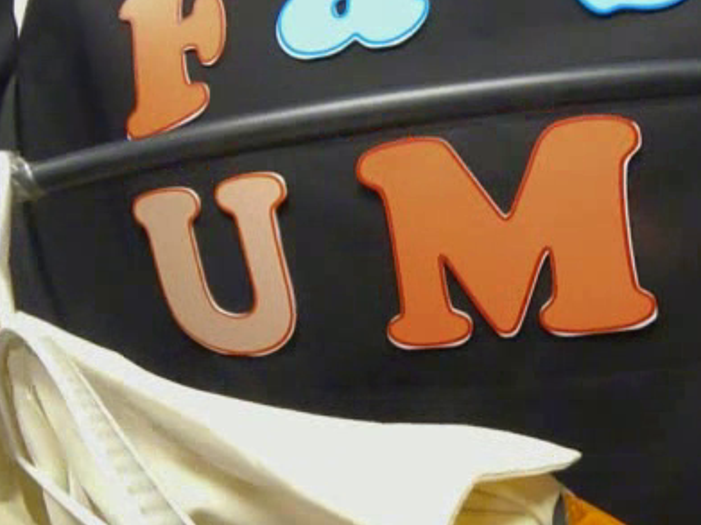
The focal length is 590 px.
Say which is nearer to the lens: pixel (x=72, y=215) or pixel (x=336, y=94). Pixel (x=336, y=94).
how much behind pixel (x=653, y=524) is pixel (x=268, y=22) by 139 mm
Which is nearer to us in this shot, pixel (x=289, y=251) or pixel (x=692, y=400)? Pixel (x=692, y=400) is closer to the camera.
How far would I have to move to get from pixel (x=692, y=400) to pixel (x=72, y=215) in a straight line? It's about 1074 mm.
Say the depth of pixel (x=391, y=167). Maybe 782 mm.
